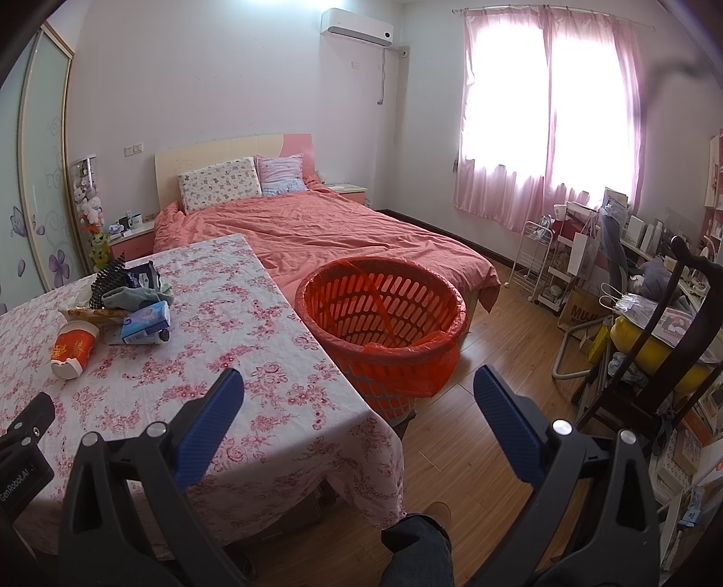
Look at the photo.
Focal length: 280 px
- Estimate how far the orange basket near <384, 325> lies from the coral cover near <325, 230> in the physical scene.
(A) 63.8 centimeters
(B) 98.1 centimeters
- (B) 98.1 centimeters
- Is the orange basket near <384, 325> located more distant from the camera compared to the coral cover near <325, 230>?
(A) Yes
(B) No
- (B) No
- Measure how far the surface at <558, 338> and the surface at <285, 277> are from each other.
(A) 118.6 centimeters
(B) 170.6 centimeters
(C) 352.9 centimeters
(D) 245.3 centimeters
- (B) 170.6 centimeters
